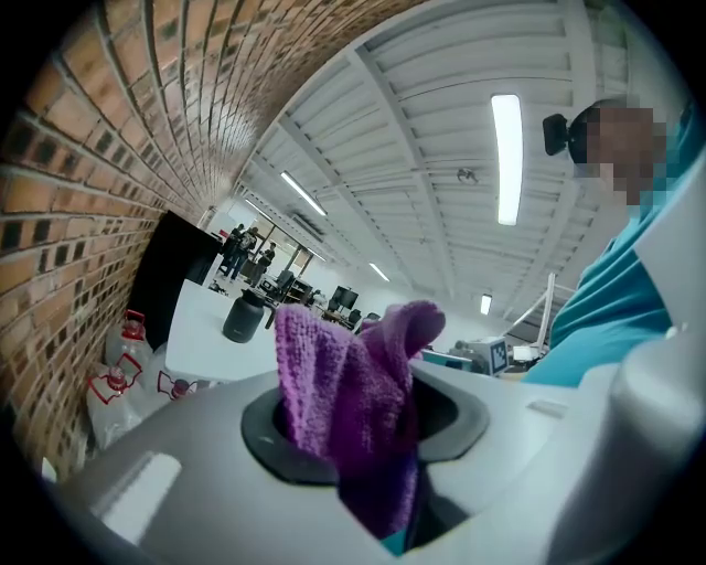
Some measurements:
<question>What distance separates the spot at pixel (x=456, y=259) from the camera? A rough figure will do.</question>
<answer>Approx. 3.1 meters.</answer>
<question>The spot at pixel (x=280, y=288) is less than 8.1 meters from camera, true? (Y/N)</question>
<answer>Y.</answer>
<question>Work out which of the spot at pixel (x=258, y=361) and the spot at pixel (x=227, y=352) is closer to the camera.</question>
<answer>The spot at pixel (x=227, y=352).</answer>
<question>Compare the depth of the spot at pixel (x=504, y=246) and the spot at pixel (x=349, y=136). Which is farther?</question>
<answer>The spot at pixel (x=504, y=246).</answer>
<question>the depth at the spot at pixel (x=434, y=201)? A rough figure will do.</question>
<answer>Approx. 2.0 meters.</answer>
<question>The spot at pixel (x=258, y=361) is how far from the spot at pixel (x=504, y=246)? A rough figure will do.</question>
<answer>Approx. 3.2 meters.</answer>
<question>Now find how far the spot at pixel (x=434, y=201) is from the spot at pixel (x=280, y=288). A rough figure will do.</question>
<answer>Approx. 3.9 meters.</answer>
